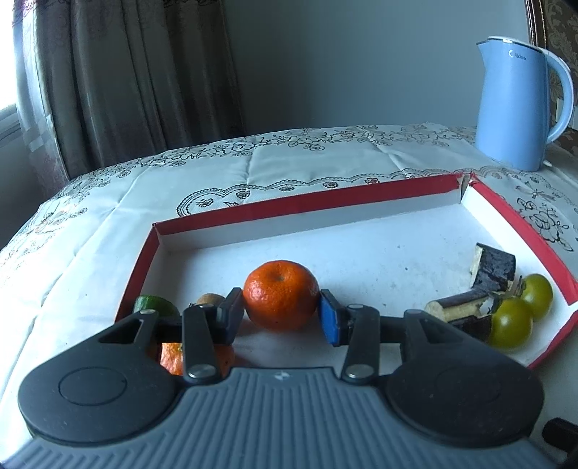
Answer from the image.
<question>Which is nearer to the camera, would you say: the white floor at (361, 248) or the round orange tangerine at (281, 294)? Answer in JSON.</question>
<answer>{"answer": "round orange tangerine"}</answer>
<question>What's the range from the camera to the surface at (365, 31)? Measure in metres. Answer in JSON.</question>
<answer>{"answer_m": 0.789}</answer>
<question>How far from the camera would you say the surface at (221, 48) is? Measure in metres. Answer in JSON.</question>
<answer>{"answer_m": 0.972}</answer>
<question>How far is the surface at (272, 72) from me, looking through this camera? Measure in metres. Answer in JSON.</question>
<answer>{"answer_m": 1.003}</answer>
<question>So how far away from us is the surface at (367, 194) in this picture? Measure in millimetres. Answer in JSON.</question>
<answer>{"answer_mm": 230}</answer>
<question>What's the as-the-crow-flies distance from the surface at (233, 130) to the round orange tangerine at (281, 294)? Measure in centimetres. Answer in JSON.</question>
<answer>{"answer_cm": 119.6}</answer>
